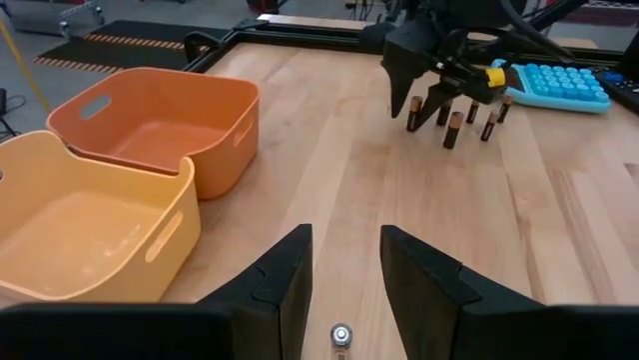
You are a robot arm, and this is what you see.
Are my finger tips less than 4 in off from the small silvery battery @ <341, 333>?

Nope.

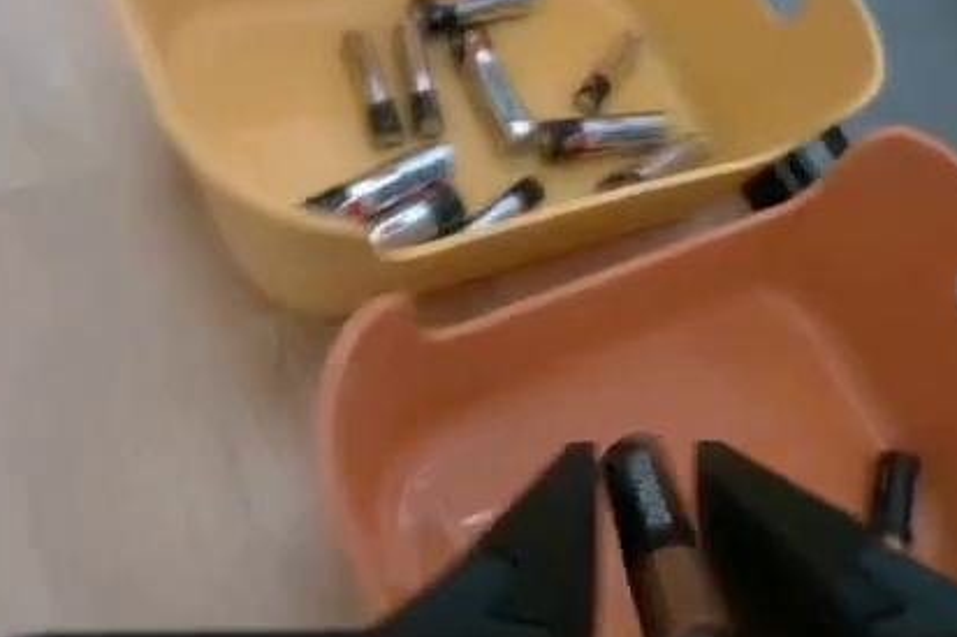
Are my finger tips less than 3 in off from the yellow bin @ <242, 33>?

Nope.

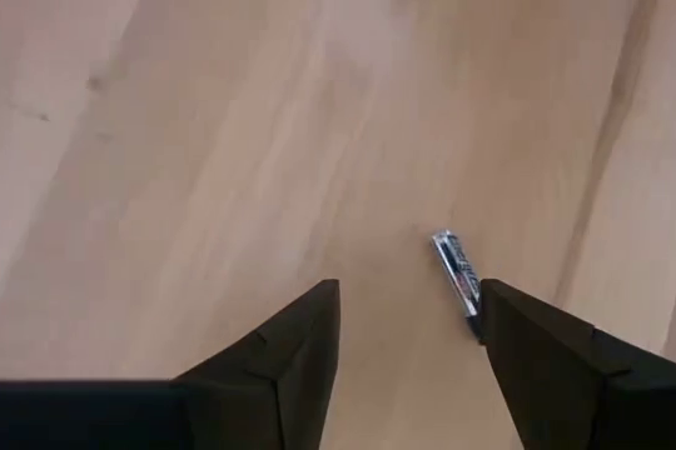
Are my finger tips less than 0.72 in off from the loose battery @ <458, 273>?

Nope.

